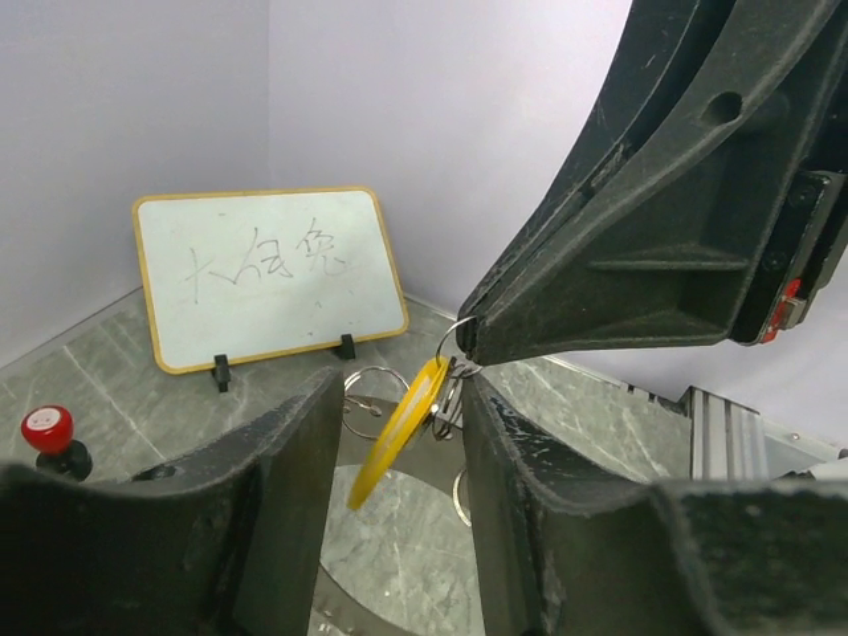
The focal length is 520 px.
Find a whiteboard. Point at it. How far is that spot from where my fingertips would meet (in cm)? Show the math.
Where the fingertips would meet: pixel (427, 386), depth ≈ 14.9 cm
Whiteboard: pixel (272, 272), depth ≈ 62.8 cm
Forward = object depth − fingertip depth = 62.8 − 14.9 = 47.9 cm
Right of the fingertips ≈ -18.3 cm
Down from the fingertips ≈ -7.8 cm
Straight-line distance = √(forward² + right² + down²) = √(47.9² + (-18.3)² + (-7.8)²) = 51.9 cm
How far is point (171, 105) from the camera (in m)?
0.623
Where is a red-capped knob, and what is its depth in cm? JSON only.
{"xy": [49, 428], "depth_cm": 42.5}
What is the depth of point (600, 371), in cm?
76.9
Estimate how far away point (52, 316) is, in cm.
59.8
